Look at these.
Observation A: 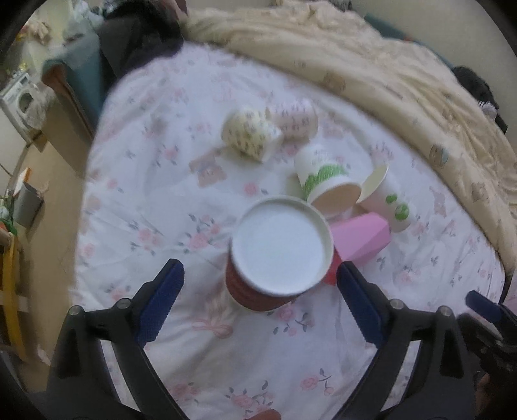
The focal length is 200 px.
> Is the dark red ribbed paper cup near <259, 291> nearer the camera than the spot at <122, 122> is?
yes
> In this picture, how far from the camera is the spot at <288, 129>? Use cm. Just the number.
29
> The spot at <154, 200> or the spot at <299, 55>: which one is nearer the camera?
spot at <154, 200>
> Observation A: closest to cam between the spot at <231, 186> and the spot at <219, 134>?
spot at <231, 186>
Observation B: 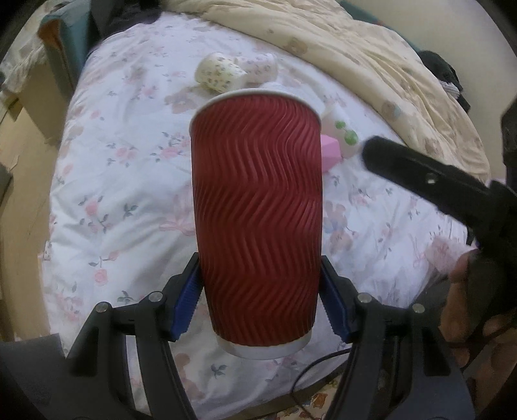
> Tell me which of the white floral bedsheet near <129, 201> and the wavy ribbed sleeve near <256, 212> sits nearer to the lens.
wavy ribbed sleeve
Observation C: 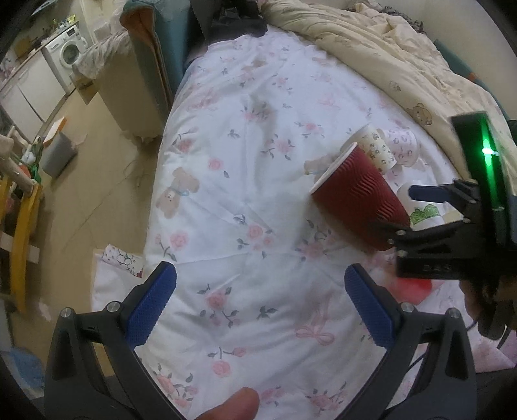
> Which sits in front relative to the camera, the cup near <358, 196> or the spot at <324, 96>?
cup near <358, 196>
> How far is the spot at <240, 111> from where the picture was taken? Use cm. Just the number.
29
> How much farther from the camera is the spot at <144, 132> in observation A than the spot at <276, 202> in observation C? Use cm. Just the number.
5
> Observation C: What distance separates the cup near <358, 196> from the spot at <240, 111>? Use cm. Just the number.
22
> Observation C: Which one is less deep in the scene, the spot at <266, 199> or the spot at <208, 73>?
spot at <266, 199>
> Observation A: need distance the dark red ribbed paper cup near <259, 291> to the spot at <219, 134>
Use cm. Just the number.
27
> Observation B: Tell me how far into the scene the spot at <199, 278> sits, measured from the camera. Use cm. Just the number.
10
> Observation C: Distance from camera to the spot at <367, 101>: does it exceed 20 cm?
yes
